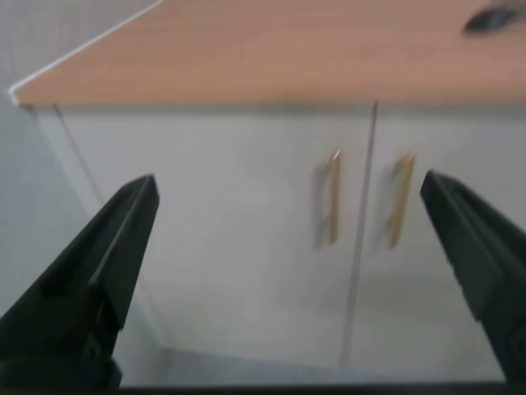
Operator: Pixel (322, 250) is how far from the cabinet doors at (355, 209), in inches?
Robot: 3.9 inches.
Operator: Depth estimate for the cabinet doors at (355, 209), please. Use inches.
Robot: 18.9 inches.
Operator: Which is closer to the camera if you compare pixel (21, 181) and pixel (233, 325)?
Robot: Pixel (21, 181).
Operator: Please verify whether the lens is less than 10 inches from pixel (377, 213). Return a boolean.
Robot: False
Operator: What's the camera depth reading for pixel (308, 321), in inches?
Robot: 27.5 inches.
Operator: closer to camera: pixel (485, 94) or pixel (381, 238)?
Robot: Pixel (485, 94).
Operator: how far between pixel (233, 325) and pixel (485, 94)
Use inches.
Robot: 23.9 inches.
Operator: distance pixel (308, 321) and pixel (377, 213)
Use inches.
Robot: 12.5 inches.
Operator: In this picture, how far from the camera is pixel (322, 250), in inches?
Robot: 21.6 inches.
